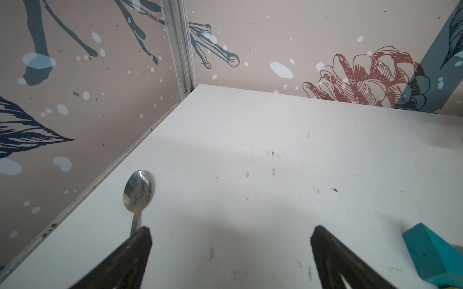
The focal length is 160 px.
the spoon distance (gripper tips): 0.16 meters.
